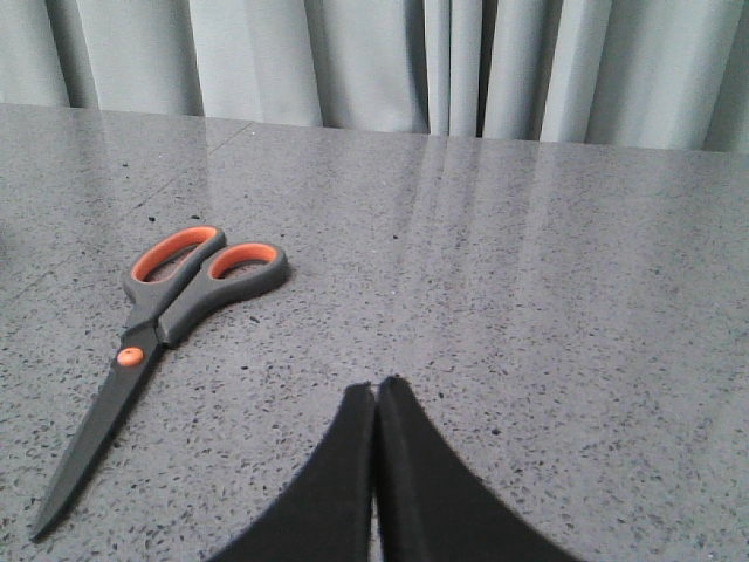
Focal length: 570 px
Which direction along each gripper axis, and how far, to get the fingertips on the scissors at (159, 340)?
left 9.6 cm / down 4.8 cm / forward 13.0 cm
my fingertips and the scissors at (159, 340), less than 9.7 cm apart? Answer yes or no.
no
